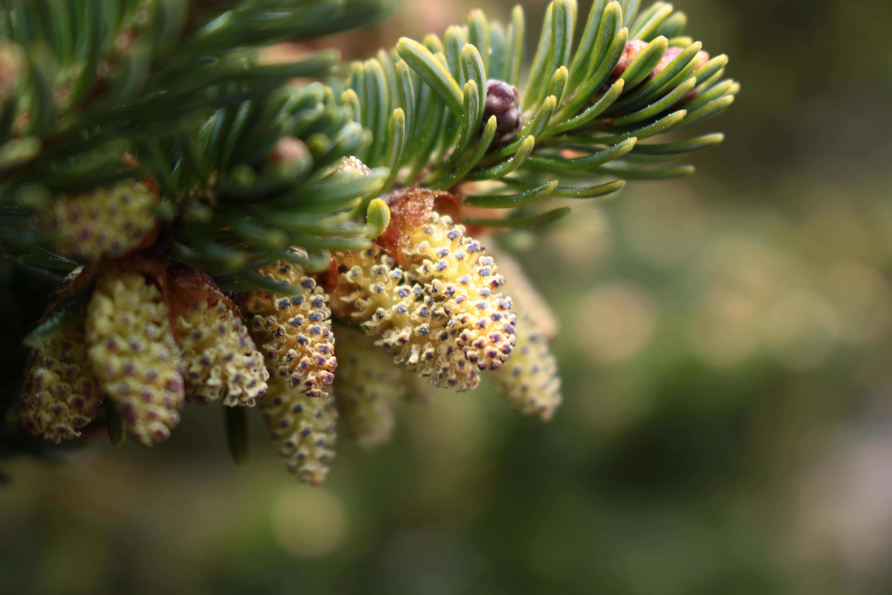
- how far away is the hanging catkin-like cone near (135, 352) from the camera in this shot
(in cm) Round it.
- Approx. 5 cm
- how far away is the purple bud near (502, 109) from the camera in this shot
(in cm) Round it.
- Approx. 7 cm
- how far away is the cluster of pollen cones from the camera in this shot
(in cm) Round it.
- Approx. 6 cm
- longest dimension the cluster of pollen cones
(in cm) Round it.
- Approx. 4 cm
